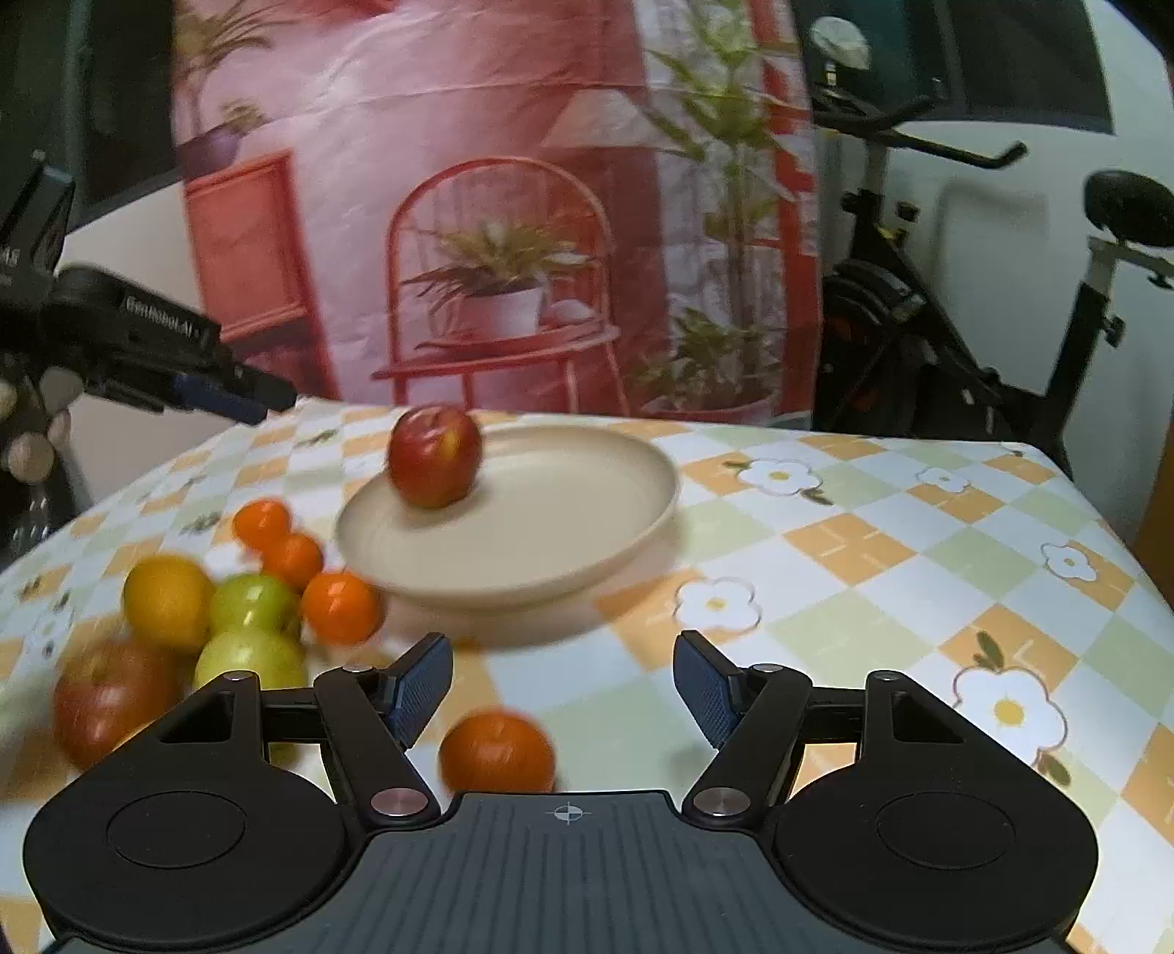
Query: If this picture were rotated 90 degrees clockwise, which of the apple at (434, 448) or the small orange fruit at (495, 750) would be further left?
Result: the small orange fruit
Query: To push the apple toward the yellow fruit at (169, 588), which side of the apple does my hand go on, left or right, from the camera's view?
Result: right
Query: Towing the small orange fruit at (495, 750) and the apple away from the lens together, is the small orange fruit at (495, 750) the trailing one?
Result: yes
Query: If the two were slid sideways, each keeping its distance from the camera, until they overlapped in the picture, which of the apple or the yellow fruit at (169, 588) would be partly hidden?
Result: the apple
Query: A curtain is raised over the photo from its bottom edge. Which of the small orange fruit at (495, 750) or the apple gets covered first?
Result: the small orange fruit
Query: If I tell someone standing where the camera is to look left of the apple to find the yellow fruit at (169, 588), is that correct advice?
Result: yes
